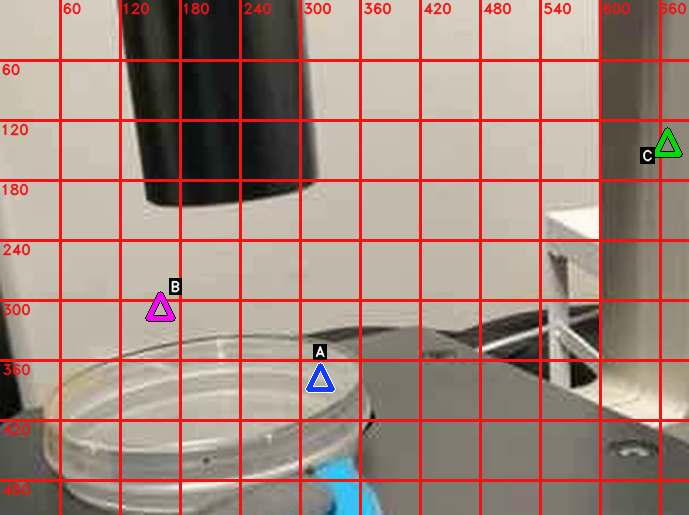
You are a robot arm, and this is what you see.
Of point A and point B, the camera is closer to point A.
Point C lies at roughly 298 millimetres from the camera.
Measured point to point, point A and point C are 114 millimetres apart.
